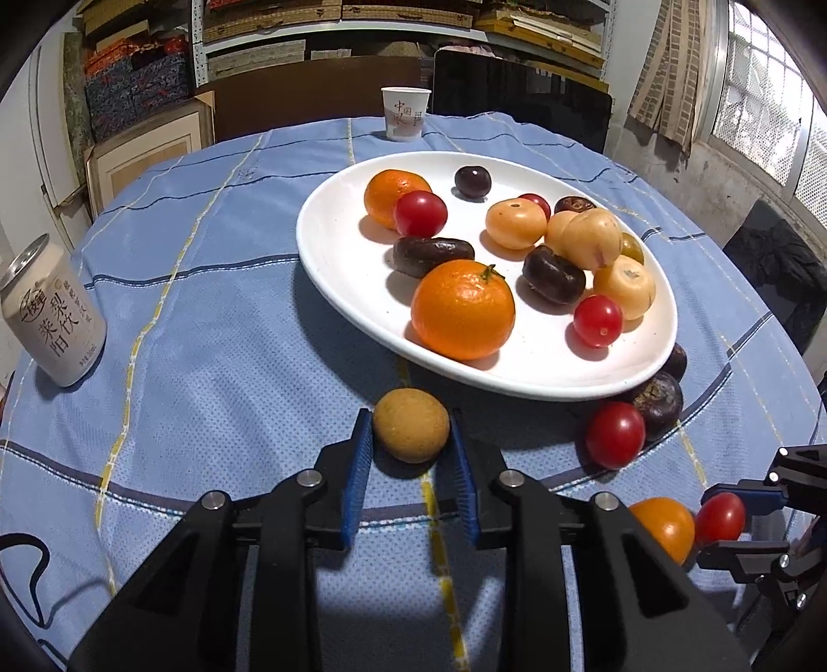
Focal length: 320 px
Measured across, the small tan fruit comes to 29 mm.
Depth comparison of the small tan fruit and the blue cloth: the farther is the blue cloth.
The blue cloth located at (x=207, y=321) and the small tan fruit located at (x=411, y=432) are 140 mm apart.
